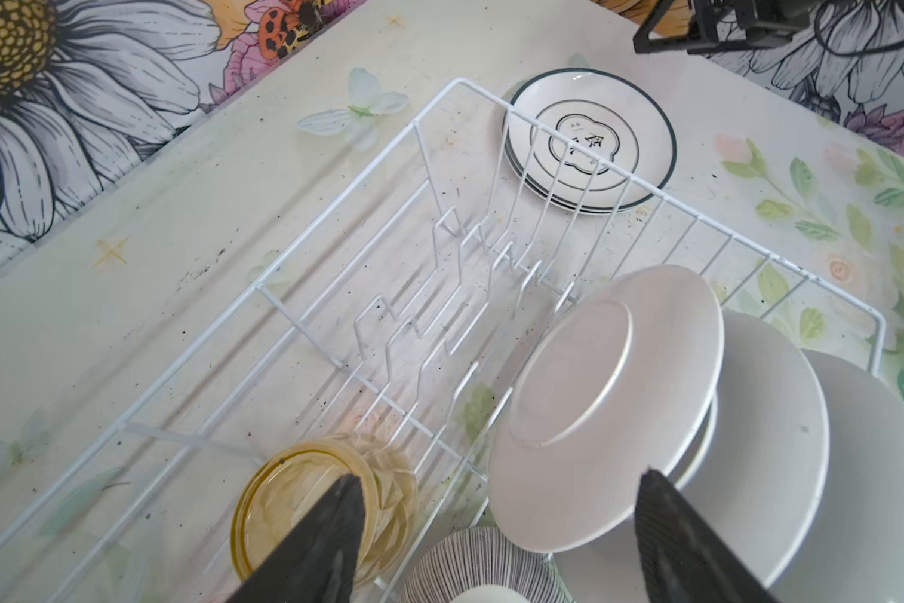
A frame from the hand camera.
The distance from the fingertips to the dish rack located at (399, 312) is 10.5 inches.
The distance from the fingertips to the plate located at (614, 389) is 4.7 inches.
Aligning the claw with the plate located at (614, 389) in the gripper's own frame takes 2.2 inches right and 2.0 inches down.
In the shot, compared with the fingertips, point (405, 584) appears lower.
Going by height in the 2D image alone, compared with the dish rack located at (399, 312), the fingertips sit lower.
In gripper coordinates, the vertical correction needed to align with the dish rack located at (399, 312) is 3.9 inches down.
